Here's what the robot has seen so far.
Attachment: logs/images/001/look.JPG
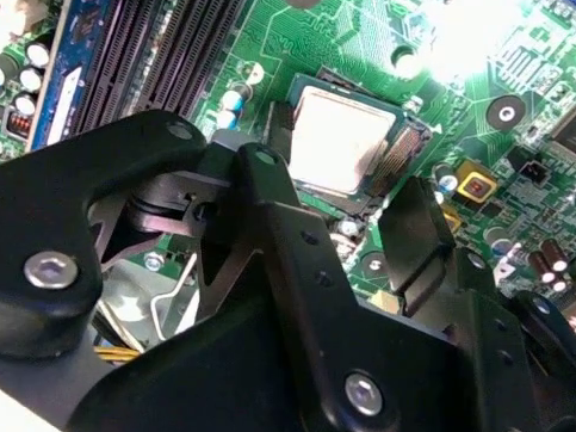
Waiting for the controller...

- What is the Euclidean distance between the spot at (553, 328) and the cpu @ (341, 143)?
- Looks like 78 millimeters.
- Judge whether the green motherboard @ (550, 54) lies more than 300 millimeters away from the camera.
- No.
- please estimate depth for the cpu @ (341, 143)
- Its depth is about 149 millimeters.
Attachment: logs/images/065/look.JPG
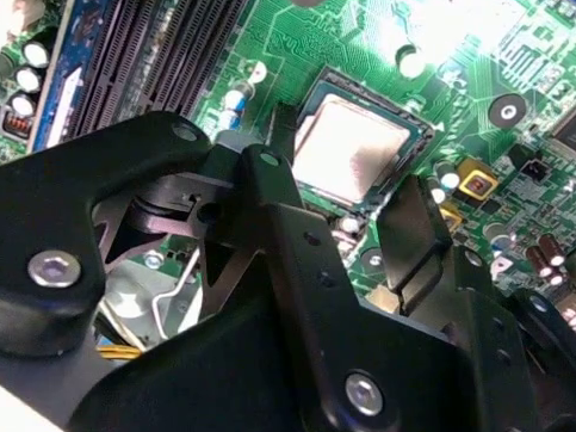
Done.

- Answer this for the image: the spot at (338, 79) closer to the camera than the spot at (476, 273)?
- No.
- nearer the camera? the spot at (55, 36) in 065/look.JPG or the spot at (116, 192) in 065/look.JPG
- The spot at (116, 192) in 065/look.JPG, it seems.
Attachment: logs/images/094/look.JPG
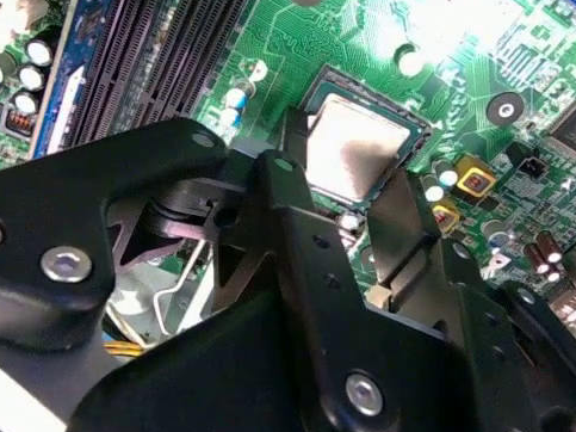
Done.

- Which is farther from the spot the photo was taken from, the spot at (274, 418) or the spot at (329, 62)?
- The spot at (329, 62) is further away.
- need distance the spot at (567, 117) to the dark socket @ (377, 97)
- It comes to 64 millimeters.
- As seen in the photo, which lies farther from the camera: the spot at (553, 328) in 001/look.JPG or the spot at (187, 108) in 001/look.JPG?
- The spot at (187, 108) in 001/look.JPG is further.
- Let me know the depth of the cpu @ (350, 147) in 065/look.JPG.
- 150 millimeters, roughly.
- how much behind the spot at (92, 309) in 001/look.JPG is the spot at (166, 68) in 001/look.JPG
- Roughly 76 millimeters farther from the camera.
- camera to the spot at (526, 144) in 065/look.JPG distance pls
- It's 154 millimeters away.
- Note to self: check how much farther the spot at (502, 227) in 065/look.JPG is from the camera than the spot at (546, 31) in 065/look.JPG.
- My estimate is 44 millimeters.
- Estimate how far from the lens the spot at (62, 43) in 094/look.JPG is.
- I'd estimate 107 millimeters.
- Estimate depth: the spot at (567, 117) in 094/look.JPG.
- The camera is 148 millimeters from the spot at (567, 117) in 094/look.JPG.
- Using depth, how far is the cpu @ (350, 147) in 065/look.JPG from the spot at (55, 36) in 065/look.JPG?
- Looks like 91 millimeters.
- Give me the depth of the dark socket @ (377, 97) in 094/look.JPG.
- Close to 146 millimeters.
